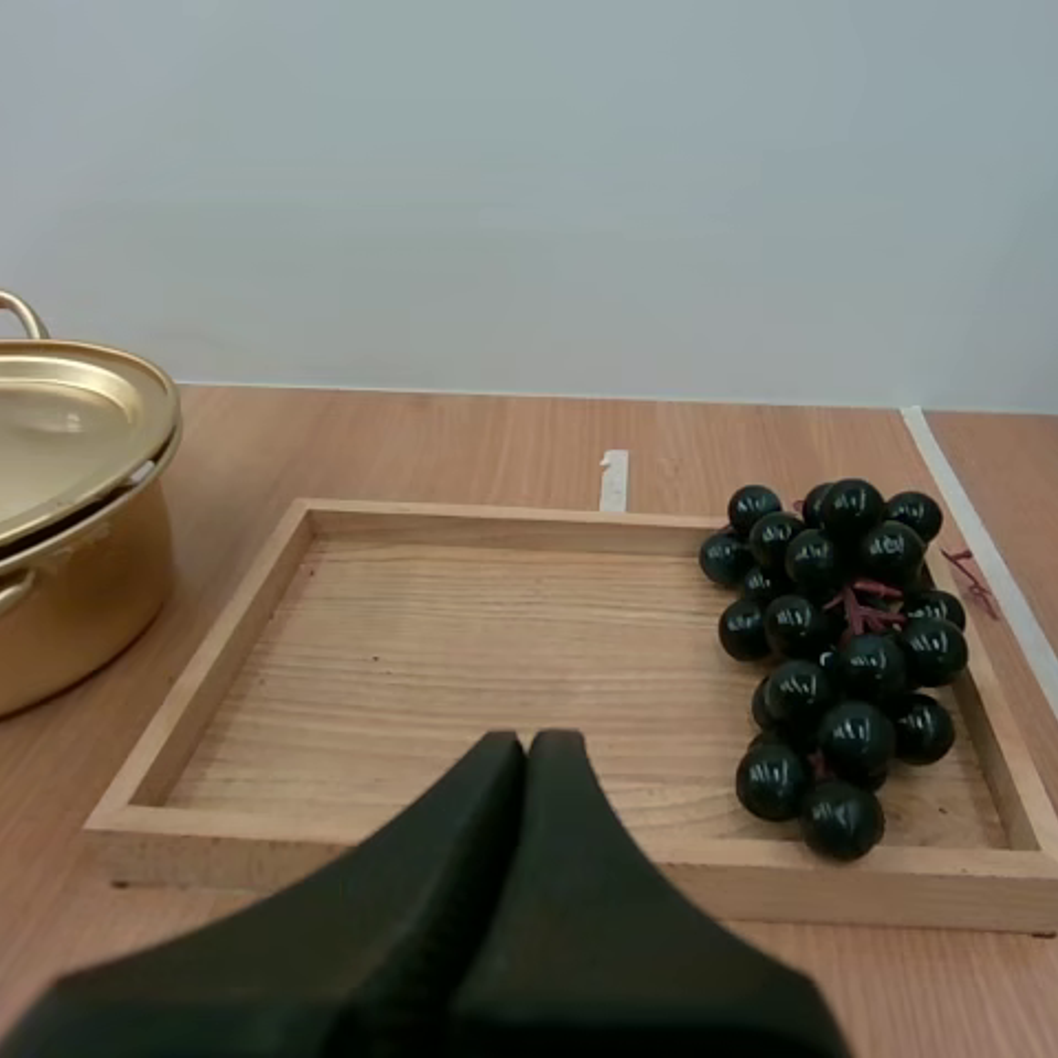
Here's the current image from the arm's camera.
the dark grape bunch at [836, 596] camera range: 284 millimeters
